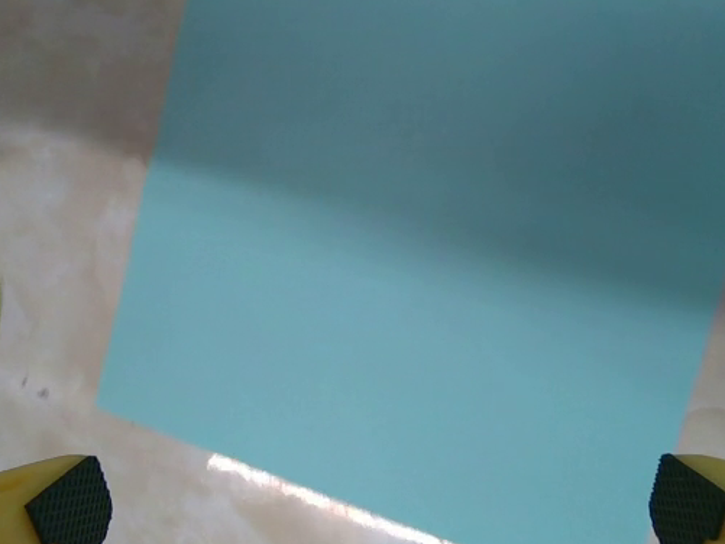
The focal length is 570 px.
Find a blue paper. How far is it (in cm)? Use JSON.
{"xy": [453, 168], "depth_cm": 18.5}
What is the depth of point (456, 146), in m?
0.185
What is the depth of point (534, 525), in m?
0.180
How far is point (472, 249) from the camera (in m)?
0.184
